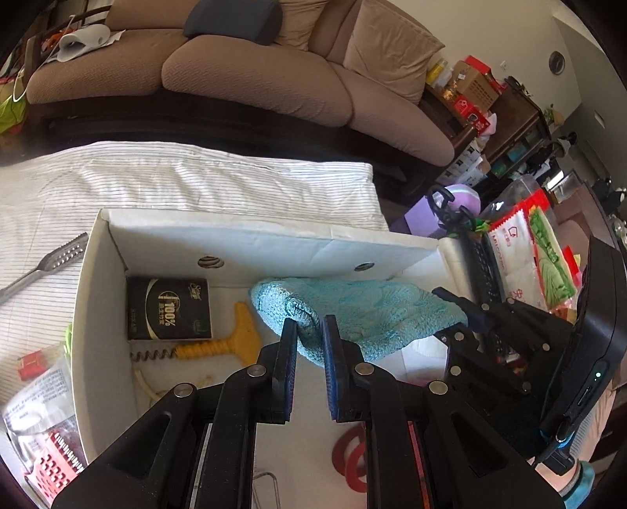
If I'm looking through this camera, how far away is the yellow-handled corkscrew at (x=220, y=341)? I need it in cm. Round it. Tell me briefly. Answer: Looks like 19 centimeters.
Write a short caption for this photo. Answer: Gripper reaching into a box of household items
Could you estimate how far the black packet at (x=169, y=308) is from the camera? I need it in cm. Round it. Tell me briefly. Answer: I'd say 17 centimeters.
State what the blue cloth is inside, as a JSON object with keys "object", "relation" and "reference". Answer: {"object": "blue cloth", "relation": "in", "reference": "white box"}
which is nearer, the white cardboard box at (x=270, y=239) or the point at (x=196, y=176)
Tell me briefly. Answer: The white cardboard box is closer.
How far away from the viewer does the spot at pixel (x=500, y=262) sit? I need it in cm. Round it. Tell me briefly. Answer: Its depth is about 26 centimeters.
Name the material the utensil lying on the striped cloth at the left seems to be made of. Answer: metal
